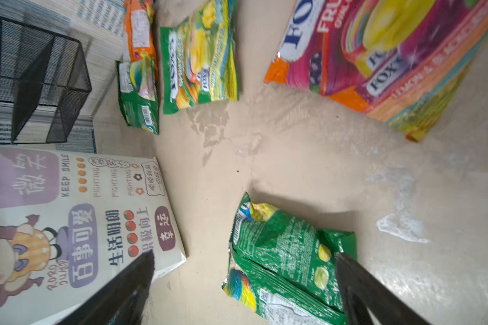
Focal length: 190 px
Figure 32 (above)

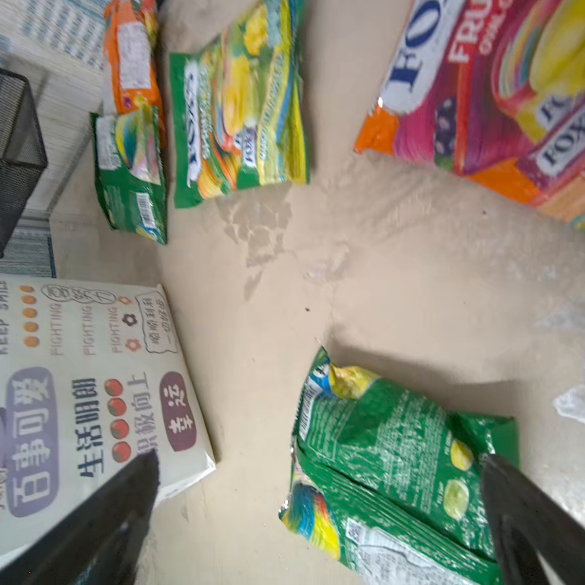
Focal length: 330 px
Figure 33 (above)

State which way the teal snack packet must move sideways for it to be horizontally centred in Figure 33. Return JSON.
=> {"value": "right"}
